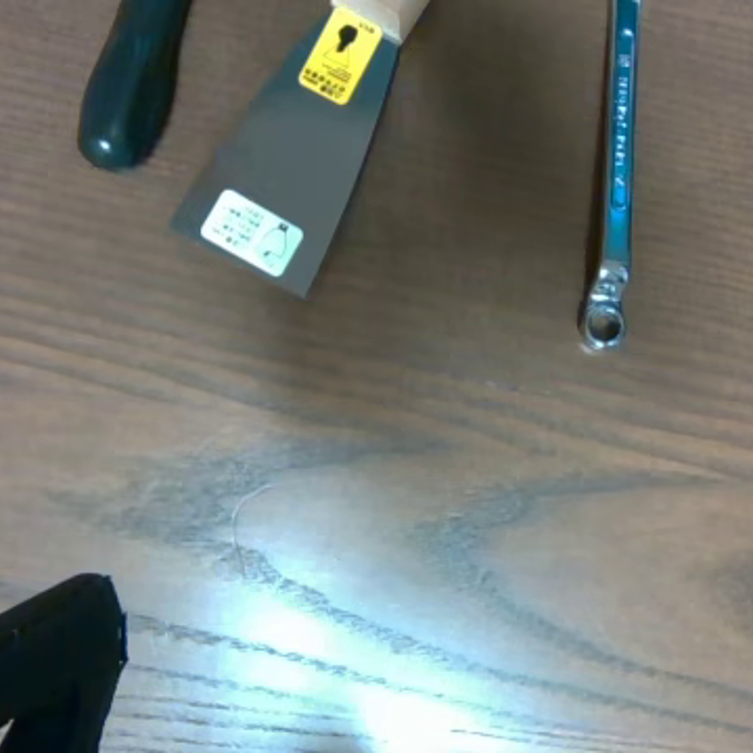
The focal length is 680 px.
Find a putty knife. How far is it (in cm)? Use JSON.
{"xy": [266, 201], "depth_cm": 22.6}
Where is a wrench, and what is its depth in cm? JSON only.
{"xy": [605, 321], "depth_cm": 24.1}
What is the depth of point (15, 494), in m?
0.222
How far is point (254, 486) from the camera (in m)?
0.230
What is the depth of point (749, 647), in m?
0.248
